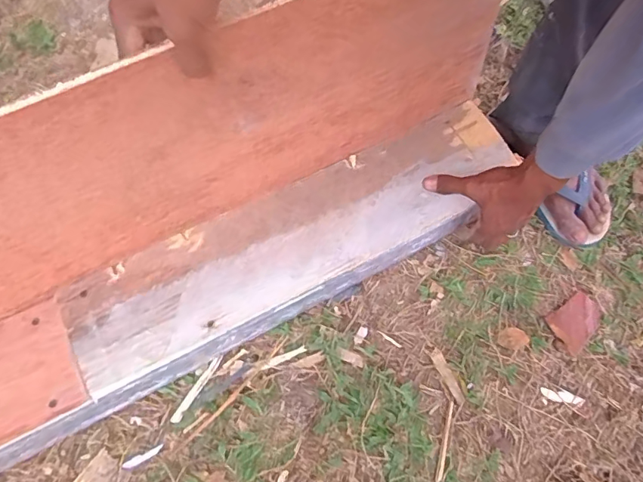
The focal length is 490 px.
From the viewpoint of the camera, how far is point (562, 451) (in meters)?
0.511

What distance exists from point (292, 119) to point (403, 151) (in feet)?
0.555

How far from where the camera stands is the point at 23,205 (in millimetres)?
446

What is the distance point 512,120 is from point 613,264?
23.6cm

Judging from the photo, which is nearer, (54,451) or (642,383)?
(642,383)

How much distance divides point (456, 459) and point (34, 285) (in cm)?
48.5

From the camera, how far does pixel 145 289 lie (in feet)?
1.873

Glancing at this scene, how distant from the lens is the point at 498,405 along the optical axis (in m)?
0.537

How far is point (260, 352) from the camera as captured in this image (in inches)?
23.95

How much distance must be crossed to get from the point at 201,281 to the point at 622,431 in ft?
1.660

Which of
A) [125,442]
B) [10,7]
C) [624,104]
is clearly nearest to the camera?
[624,104]

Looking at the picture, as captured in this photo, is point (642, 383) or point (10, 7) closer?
point (642, 383)

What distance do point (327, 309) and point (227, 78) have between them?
1.024 ft

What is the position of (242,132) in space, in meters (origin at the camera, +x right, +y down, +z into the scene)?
(-0.076, -0.107, 0.488)

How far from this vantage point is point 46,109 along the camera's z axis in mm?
372

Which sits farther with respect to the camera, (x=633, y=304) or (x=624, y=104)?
(x=633, y=304)

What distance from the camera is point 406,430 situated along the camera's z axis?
20.96 inches

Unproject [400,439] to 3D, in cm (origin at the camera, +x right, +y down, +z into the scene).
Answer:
(8.8, 21.8, 52.9)

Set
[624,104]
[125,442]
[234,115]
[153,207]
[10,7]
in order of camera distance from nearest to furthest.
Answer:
[624,104] → [234,115] → [153,207] → [125,442] → [10,7]

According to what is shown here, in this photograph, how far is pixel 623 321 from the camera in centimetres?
56.6

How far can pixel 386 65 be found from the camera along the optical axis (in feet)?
1.608

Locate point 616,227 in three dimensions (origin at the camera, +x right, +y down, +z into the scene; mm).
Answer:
(404, -18, 618)

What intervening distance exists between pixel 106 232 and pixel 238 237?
0.440ft
